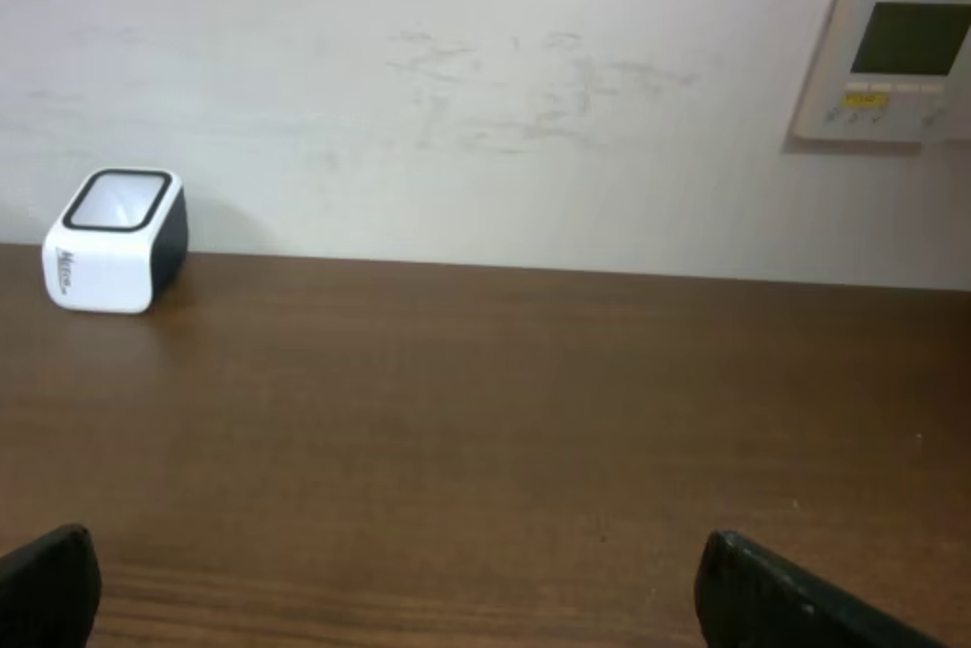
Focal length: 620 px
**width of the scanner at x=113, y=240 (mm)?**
116mm

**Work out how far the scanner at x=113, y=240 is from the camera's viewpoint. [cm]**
49.4cm

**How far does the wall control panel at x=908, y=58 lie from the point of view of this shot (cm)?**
52.3cm

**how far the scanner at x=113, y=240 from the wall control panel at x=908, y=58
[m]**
0.681m

